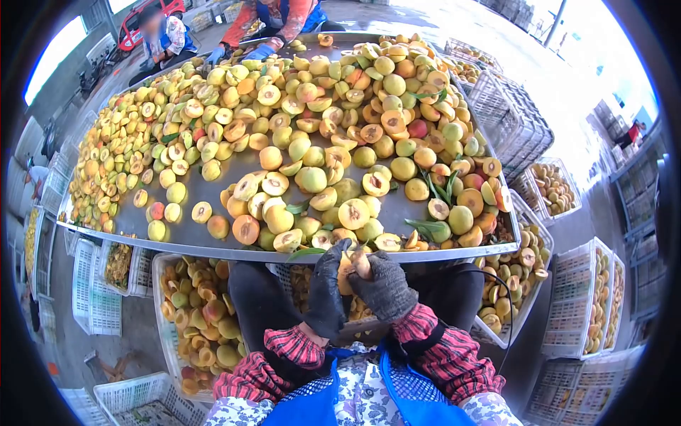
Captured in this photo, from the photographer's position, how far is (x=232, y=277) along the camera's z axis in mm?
389

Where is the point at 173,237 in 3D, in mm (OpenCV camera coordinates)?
(-465, 76, 477)

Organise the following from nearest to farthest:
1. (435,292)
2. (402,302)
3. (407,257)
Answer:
(402,302) → (407,257) → (435,292)

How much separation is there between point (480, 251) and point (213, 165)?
71.1 centimetres

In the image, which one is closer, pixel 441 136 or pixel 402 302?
pixel 402 302

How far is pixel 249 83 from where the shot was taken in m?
0.543

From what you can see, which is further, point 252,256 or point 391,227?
point 391,227

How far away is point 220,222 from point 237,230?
5.9 cm

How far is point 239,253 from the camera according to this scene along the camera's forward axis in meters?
0.420

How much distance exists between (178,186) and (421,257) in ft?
2.163

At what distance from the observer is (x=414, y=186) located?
50.4 centimetres

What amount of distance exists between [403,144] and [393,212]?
18.2 cm

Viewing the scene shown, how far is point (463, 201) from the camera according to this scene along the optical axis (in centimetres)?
48.3

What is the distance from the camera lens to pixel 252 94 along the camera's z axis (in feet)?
1.895

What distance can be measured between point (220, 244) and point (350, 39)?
4.258 feet

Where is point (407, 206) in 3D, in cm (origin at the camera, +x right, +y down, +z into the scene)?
(16.5, -0.8, 51.8)

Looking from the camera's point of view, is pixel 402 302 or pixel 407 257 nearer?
pixel 402 302

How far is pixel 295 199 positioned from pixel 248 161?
0.213 metres

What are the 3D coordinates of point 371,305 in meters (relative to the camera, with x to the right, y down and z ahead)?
(0.045, 0.138, 0.293)

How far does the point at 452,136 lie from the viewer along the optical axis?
52.4 centimetres

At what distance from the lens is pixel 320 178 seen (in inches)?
19.01

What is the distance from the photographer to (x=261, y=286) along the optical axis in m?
0.382

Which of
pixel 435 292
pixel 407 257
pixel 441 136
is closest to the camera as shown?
pixel 407 257
